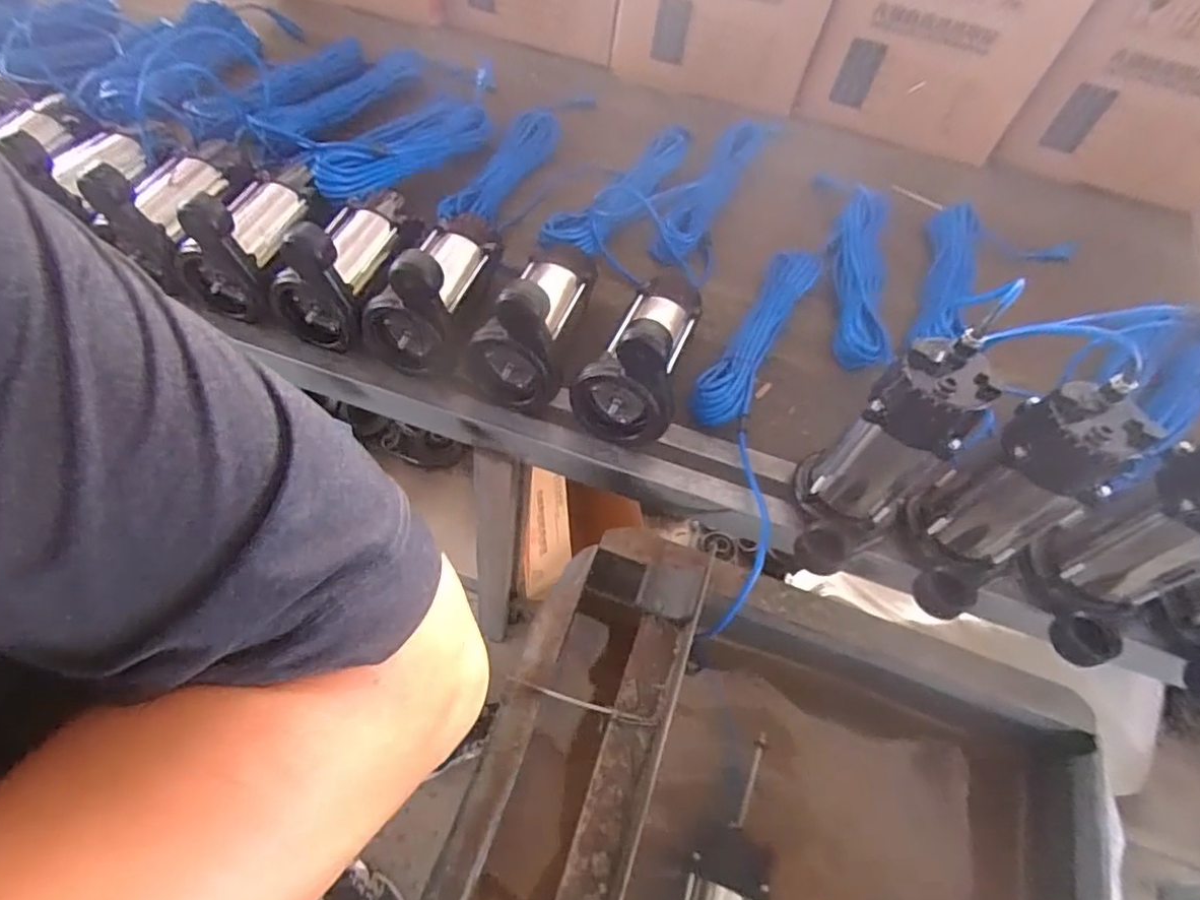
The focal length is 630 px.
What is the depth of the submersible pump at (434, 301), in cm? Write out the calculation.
Opposite edges: (468, 214), (390, 365)
Real span ≈ 21.8 cm
Span in the image = sqrt((468 - 390)^2 + (365 - 214)^2) = 170 px
Distance from the camera = focal length * real span / span in the image = 630 * 21.8 / 170 = 80.8 cm
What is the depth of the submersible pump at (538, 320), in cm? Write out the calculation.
Opposite edges: (563, 246), (510, 409)
Real span ≈ 21.5 cm
Span in the image = sqrt((563 - 510)^2 + (409 - 246)^2) = 171 px
Distance from the camera = focal length * real span / span in the image = 630 * 21.5 / 171 = 79.2 cm
